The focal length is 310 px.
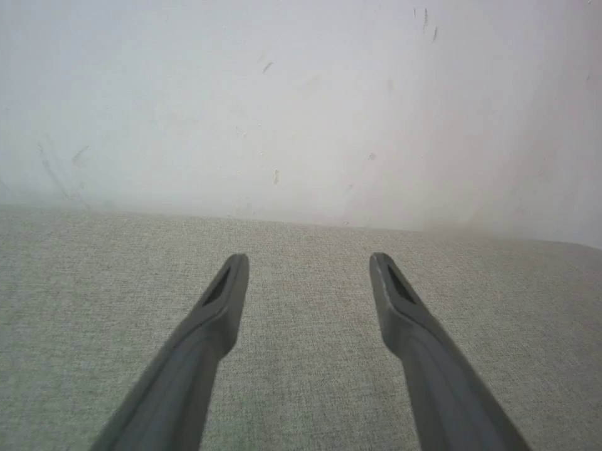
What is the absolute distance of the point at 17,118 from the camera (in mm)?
328

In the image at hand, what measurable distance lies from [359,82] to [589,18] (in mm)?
306

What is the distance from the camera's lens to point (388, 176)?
43.8 cm

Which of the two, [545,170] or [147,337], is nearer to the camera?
[147,337]

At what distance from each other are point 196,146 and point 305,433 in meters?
0.324

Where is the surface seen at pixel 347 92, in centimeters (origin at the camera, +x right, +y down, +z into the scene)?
(5.4, -15.8, 35.9)

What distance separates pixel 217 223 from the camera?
28.0 cm

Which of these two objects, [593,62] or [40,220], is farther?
[593,62]

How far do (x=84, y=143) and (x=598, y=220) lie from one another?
866 millimetres

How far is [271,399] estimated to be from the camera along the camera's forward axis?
154 mm

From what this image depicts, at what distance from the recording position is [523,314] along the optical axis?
219 millimetres

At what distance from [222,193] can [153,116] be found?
12.0cm

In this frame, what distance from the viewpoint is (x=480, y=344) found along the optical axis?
0.628 ft

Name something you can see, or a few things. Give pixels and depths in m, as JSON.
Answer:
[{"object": "white wall", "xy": [297, 94], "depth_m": 0.353}]

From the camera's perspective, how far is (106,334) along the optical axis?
0.173m

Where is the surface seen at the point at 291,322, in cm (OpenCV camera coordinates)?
(-0.6, 5.9, 19.2)

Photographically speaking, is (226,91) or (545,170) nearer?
(226,91)

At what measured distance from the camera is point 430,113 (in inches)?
15.28
